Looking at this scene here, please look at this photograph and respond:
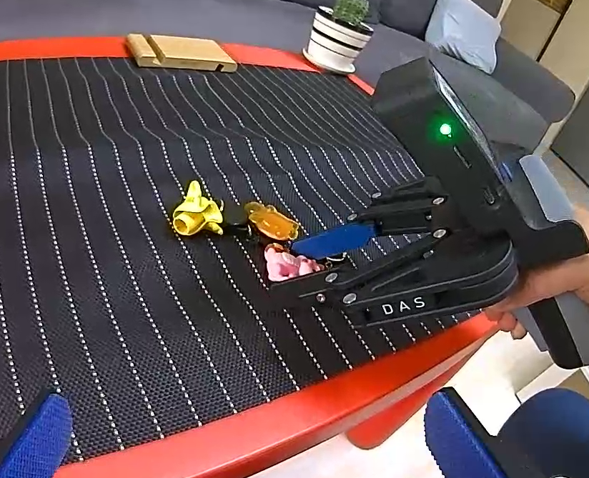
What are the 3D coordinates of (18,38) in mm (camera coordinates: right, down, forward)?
(-403, -317, 520)

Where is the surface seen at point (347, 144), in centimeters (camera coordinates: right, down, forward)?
(5.8, -10.3, 47.2)

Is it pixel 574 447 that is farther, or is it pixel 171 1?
pixel 171 1

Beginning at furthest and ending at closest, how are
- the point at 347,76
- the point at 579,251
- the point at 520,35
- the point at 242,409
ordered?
1. the point at 520,35
2. the point at 347,76
3. the point at 242,409
4. the point at 579,251

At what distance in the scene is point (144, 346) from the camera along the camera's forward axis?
21.3 cm

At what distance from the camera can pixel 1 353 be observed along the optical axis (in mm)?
176

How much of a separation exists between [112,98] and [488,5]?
6.202 ft

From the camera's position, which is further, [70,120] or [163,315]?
[70,120]

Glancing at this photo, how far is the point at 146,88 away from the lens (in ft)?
1.368

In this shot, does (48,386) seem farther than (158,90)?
No

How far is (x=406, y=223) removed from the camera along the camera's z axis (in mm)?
264

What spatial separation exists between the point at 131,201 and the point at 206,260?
0.230ft

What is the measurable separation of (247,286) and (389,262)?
0.096 meters

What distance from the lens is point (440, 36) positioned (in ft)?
4.902

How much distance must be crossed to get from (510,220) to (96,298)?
0.213 meters

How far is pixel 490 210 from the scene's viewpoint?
178 millimetres

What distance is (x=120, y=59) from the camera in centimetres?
45.7

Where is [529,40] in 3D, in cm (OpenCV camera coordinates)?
(199.3, -168.1, 304.1)

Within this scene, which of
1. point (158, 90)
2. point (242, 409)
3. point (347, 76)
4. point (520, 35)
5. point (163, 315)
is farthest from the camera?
point (520, 35)

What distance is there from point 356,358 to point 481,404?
83.6 cm

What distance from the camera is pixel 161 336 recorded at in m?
0.221

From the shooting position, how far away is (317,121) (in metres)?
0.497

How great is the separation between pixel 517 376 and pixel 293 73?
3.149ft
